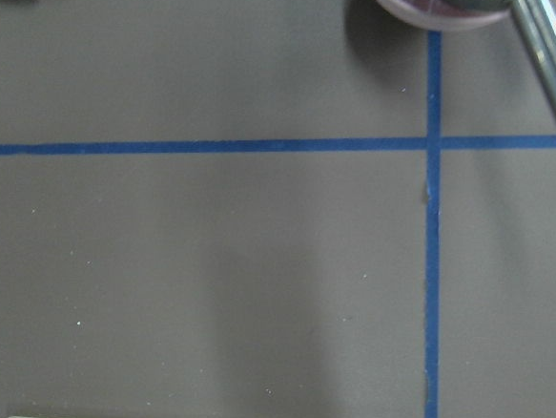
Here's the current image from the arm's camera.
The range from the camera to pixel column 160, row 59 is 14 inches.
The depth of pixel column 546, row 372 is 13 inches.
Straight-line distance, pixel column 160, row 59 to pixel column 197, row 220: 5 inches.
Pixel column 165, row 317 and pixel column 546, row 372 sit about 12 inches from each other.
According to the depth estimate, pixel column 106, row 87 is 14 inches from the camera.
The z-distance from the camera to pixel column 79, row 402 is 15 inches.
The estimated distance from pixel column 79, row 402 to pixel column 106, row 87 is 11 inches.
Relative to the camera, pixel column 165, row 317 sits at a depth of 14 inches.
